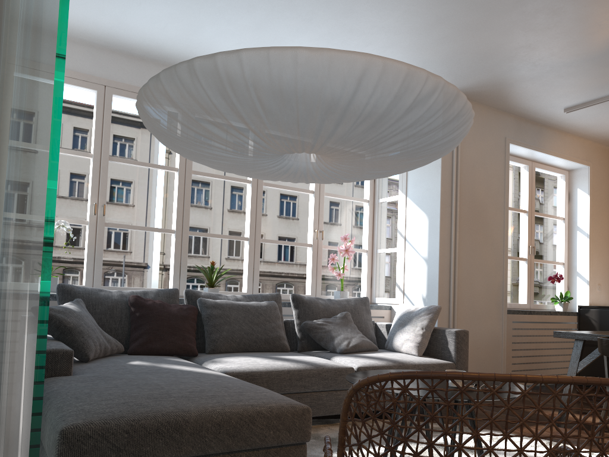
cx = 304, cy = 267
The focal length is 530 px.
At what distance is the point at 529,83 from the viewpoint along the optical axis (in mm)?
4583

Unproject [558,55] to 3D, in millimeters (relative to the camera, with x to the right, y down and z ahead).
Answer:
(1957, -1639, 4048)

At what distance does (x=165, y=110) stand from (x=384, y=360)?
2.43 m

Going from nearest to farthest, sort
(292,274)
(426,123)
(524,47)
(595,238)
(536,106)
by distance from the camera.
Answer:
(426,123) → (524,47) → (536,106) → (595,238) → (292,274)

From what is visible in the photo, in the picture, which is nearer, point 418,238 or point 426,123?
point 426,123

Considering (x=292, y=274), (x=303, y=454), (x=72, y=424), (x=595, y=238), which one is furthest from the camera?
(x=292, y=274)

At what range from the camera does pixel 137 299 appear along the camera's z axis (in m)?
3.57

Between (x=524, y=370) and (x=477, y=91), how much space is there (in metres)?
2.81

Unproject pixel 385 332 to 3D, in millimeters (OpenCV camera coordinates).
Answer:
(725, 578, 4730)

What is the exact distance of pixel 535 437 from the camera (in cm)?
99

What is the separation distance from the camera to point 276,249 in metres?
54.3

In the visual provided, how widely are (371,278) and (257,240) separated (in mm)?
1384

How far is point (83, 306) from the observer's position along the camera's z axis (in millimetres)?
3340

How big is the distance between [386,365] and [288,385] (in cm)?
81

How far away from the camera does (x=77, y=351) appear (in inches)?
117

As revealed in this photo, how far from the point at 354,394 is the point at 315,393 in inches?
92.4

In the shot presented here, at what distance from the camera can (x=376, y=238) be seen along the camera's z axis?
5.52 metres

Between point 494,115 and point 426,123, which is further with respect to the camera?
point 494,115

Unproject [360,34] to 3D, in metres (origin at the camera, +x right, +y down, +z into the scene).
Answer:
(0.41, -1.71, 3.85)

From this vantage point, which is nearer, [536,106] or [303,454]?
[303,454]

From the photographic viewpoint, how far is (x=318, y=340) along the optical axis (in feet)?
13.5

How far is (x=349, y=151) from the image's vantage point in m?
2.15

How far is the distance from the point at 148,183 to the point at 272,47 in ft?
189
